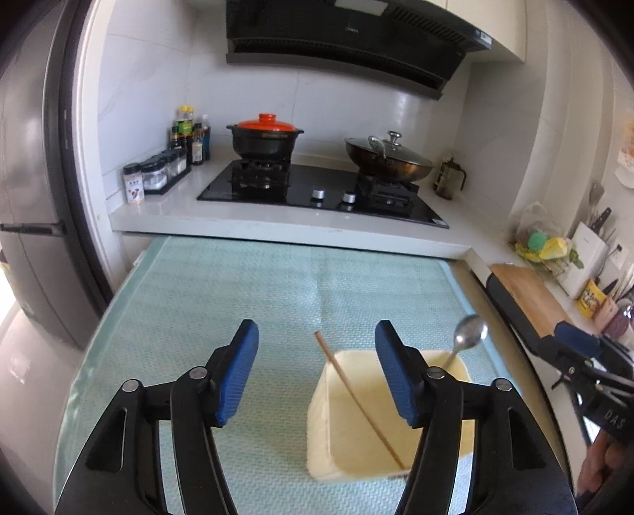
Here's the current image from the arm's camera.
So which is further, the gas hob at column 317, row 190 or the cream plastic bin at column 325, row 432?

The gas hob

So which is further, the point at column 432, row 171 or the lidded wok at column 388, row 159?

The point at column 432, row 171

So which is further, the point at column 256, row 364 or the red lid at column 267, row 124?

The red lid at column 267, row 124

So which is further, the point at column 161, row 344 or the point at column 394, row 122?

The point at column 394, row 122

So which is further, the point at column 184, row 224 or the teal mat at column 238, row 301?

The point at column 184, row 224

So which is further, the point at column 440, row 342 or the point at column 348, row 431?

The point at column 440, row 342

